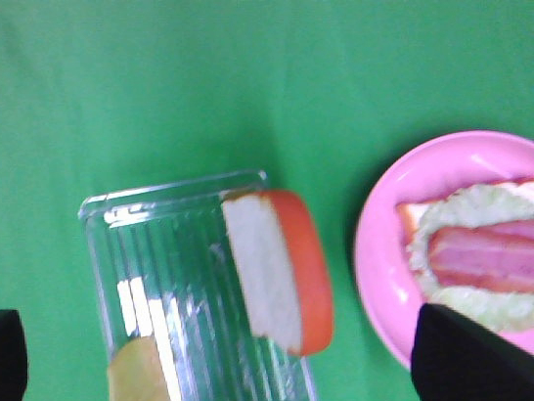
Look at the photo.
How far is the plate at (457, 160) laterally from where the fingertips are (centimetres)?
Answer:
19.5 centimetres right.
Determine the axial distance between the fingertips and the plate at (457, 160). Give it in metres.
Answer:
0.276 metres.
